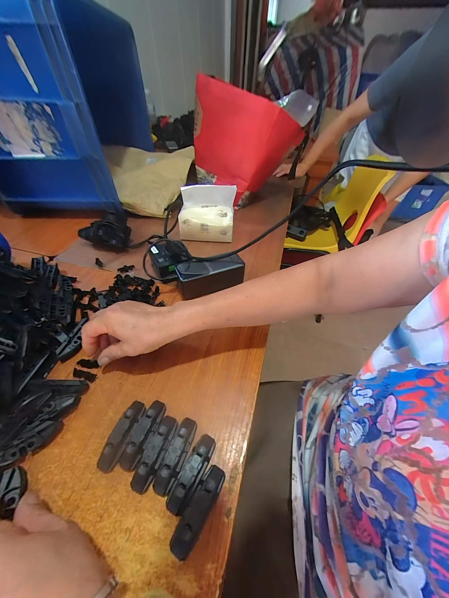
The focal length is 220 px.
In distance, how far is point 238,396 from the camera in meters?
0.299

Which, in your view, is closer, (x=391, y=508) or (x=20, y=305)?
(x=391, y=508)

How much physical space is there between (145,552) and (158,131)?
154.6 centimetres

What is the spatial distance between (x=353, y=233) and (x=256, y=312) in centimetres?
75.3

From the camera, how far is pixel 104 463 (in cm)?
24.1

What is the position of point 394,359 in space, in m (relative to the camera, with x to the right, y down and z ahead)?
(0.166, 0.059, 0.212)

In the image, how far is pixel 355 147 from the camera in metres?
1.128

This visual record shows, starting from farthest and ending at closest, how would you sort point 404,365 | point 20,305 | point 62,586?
point 20,305 → point 404,365 → point 62,586

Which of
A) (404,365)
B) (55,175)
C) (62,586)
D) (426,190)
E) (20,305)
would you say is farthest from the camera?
(426,190)

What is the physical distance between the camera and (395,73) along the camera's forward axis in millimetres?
707

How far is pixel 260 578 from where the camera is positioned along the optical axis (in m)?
0.257

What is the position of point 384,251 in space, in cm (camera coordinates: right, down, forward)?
(16.4, -4.8, 22.3)

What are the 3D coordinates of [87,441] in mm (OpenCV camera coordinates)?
(-165, 171, 261)

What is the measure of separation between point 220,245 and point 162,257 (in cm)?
18.1

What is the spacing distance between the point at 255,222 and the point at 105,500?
0.646 m

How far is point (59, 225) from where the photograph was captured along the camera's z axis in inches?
23.87

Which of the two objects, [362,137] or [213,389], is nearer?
[213,389]

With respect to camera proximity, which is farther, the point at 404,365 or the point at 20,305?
the point at 20,305

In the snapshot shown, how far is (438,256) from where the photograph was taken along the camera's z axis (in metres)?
0.186

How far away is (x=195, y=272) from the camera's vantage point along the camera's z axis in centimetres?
39.5

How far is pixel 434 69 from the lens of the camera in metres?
0.697

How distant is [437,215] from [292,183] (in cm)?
78.0

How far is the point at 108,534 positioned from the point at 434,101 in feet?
4.456
